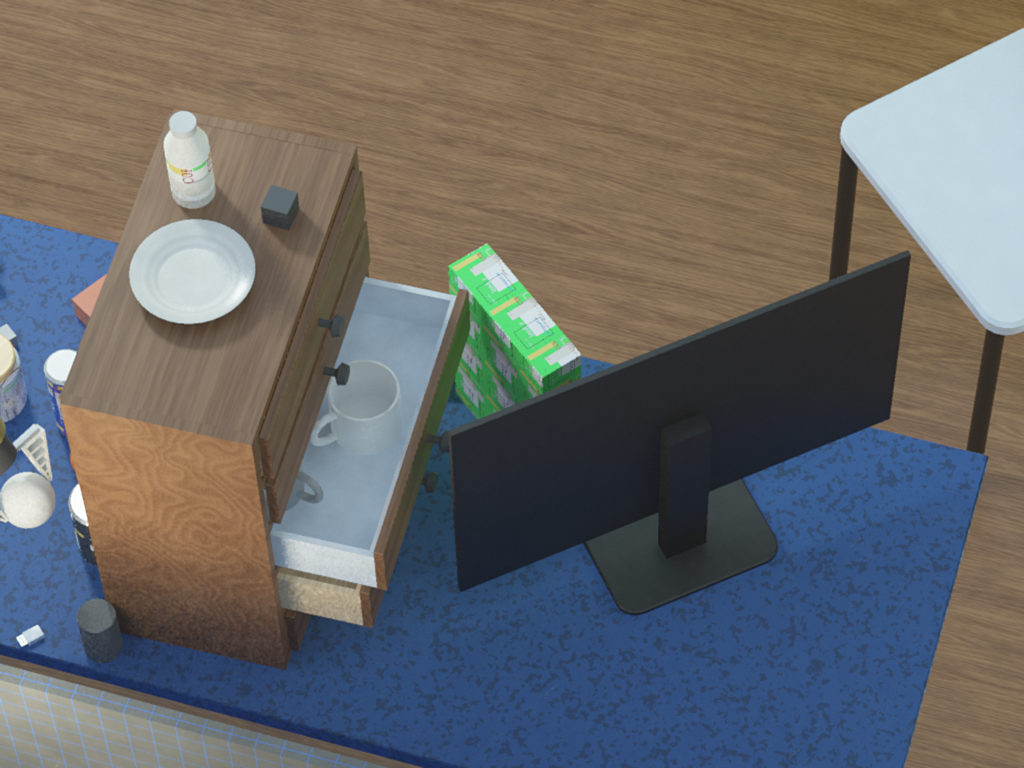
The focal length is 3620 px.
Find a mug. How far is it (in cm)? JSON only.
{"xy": [363, 410], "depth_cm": 436.9}
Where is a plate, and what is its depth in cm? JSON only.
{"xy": [192, 271], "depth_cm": 411.3}
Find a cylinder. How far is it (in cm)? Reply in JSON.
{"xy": [99, 631], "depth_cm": 438.0}
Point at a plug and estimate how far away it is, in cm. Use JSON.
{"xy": [30, 636], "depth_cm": 445.9}
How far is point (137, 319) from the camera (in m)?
4.084
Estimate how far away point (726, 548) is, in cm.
450.5
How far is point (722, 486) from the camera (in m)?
4.469
